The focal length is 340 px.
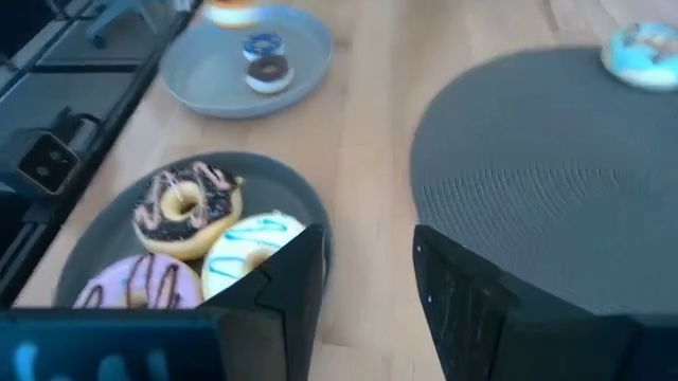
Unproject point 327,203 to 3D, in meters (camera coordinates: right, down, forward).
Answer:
(-0.008, 0.011, 0.285)

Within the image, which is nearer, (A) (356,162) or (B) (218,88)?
(A) (356,162)

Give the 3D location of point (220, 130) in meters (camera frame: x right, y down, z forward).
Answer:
(-0.117, -0.059, 0.345)

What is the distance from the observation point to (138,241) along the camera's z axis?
272mm

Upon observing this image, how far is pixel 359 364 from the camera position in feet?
0.708

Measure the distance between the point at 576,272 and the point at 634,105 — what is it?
7.81 inches

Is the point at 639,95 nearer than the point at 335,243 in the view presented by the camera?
No

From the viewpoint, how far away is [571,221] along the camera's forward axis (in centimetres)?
25.9

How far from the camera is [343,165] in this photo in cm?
30.7

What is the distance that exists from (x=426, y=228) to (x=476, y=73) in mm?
319

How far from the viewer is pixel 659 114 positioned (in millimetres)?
314

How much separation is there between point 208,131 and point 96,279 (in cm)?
17.0

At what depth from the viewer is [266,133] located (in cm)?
33.8

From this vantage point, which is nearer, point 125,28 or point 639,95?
point 639,95

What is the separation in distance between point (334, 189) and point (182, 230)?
0.121 m

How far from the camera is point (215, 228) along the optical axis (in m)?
0.247

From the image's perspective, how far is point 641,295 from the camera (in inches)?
8.85

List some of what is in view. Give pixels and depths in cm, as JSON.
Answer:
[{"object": "purple mini donut", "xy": [262, 46], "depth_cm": 38.6}]
